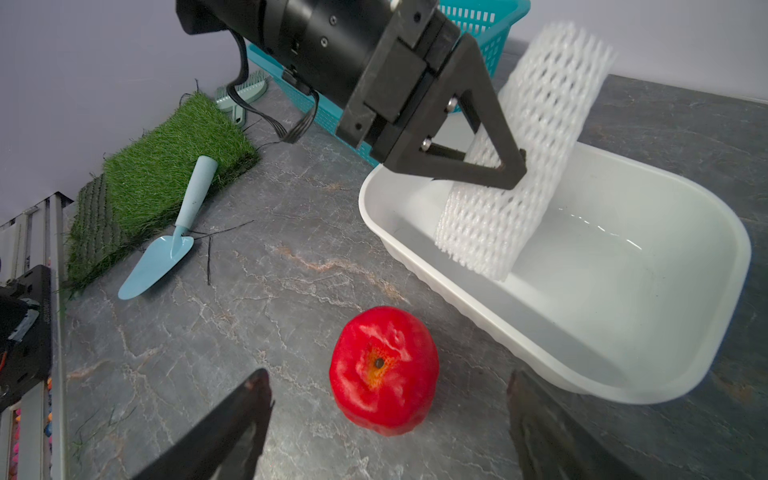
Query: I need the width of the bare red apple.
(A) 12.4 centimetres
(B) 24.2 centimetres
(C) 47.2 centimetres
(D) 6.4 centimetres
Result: D
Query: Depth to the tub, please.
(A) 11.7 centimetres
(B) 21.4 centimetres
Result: B
